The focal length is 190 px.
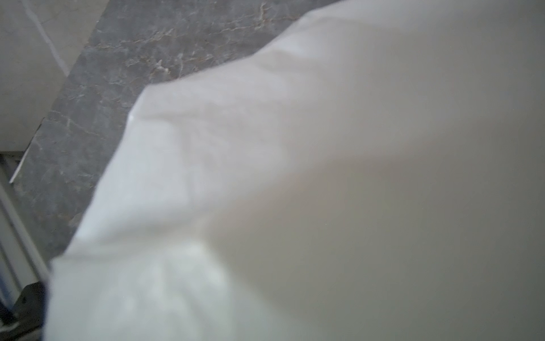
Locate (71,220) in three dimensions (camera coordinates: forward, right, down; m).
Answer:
(0.206, -0.205, 0.051)

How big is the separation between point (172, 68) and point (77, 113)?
0.452 feet

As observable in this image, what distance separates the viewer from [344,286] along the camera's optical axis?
0.119m

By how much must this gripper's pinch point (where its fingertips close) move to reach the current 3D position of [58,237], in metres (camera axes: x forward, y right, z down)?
(0.116, -0.222, 0.019)

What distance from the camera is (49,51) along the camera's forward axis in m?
0.278

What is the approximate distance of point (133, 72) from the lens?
0.674 ft

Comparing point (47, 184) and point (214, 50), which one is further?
point (47, 184)

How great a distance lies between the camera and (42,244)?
0.217 m

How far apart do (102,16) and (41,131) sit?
156 mm

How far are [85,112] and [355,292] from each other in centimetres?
31.3

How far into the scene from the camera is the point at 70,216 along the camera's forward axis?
0.208 m

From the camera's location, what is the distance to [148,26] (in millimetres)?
207

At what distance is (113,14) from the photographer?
0.228 meters

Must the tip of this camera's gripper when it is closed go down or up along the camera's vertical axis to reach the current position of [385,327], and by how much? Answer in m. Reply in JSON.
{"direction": "down", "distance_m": 0.034}

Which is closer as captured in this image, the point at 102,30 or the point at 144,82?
the point at 144,82

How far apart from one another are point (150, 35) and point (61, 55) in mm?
206

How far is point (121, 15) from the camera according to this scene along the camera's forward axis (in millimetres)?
223

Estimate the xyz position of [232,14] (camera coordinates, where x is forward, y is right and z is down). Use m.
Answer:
(0.175, -0.026, -0.133)

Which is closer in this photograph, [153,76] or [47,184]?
[153,76]

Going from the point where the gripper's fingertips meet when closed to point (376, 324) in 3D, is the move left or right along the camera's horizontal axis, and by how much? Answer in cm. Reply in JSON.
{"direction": "right", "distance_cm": 6.9}

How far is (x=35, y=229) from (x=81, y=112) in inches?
5.52

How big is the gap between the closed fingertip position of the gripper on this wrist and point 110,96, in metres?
0.240

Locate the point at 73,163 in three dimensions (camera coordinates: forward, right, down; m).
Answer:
(0.218, -0.214, -0.008)

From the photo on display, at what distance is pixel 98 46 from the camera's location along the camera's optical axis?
230 mm

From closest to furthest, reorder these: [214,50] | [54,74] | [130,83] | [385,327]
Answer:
[385,327] → [214,50] → [130,83] → [54,74]

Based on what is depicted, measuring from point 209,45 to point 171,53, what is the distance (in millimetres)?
44

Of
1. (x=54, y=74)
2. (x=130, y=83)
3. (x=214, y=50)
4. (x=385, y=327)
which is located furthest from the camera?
(x=54, y=74)
